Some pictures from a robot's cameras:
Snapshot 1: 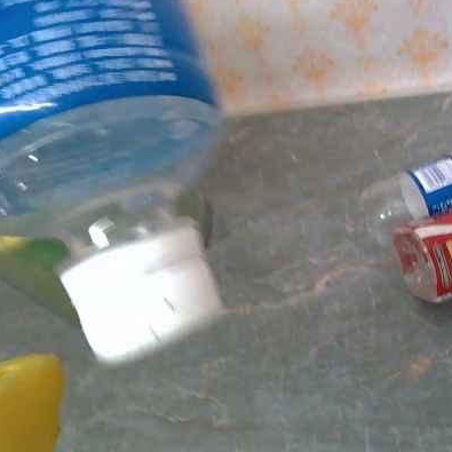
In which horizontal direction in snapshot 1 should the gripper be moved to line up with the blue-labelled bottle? left
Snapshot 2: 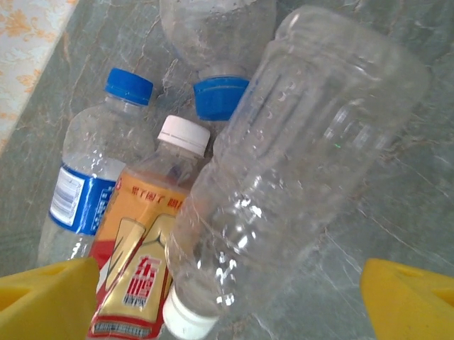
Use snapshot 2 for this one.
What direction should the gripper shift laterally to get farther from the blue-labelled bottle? right
